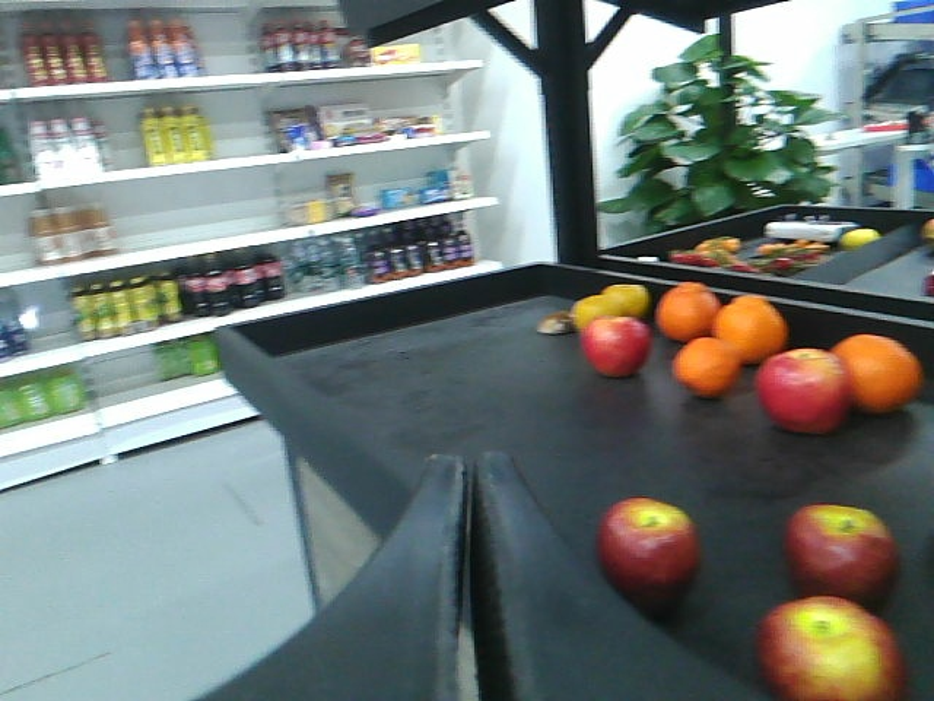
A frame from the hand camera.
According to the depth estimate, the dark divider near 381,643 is 66 mm from the camera.
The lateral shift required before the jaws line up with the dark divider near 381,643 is 8 mm to the left.
